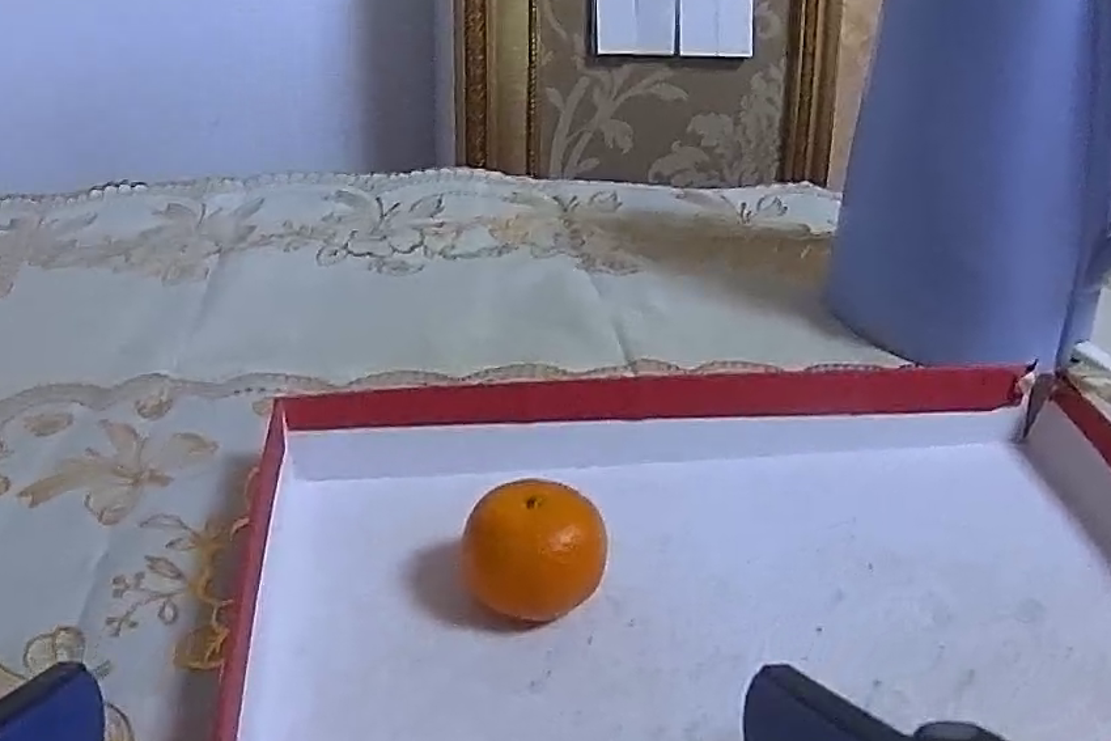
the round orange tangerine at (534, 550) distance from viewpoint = 27.8 centimeters
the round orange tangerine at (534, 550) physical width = 4.4 centimeters
